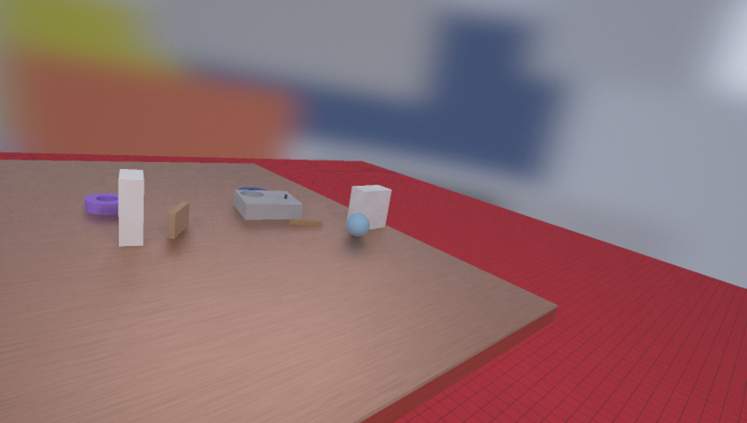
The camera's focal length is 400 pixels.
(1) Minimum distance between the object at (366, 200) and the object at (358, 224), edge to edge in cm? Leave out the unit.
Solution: 0.6
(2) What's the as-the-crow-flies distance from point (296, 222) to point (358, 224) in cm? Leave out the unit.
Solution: 12.7
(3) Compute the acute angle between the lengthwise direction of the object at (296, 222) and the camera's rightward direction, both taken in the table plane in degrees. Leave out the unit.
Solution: 17
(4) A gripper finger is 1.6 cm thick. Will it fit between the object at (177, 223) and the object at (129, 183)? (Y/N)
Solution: Y.
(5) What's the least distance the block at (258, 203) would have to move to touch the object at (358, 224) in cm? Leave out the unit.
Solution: 10.4
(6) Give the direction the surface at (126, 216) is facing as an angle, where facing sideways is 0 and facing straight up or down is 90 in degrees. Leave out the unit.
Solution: 0
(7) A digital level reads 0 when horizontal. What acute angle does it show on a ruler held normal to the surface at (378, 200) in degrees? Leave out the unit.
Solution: 0
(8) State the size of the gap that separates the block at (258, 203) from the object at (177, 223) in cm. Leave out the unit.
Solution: 10.6
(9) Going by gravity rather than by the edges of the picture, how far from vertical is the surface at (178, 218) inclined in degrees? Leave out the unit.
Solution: 0
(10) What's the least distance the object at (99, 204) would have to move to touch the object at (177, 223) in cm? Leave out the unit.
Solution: 10.7
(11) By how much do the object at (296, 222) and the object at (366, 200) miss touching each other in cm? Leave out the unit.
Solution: 5.3
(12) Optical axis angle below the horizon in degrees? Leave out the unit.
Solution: 15
